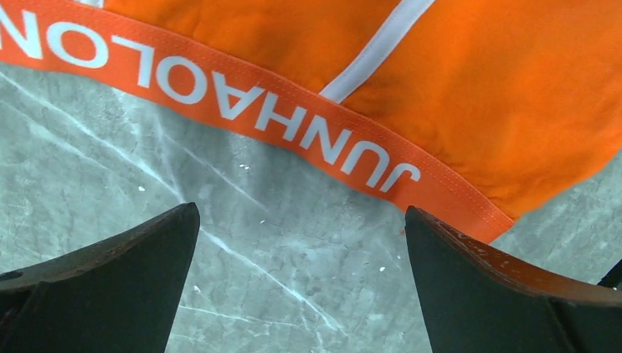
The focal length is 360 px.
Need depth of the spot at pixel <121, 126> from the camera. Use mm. That's 155 mm.
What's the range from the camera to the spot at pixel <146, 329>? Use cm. Its depth is about 10.6 cm.
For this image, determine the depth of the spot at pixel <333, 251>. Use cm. I'd say 18.6 cm.
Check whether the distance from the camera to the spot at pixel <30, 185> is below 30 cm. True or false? True
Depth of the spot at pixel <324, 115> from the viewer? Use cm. I'd estimate 14.7 cm.
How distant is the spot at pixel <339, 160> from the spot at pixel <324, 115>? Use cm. Roughly 2.1 cm.
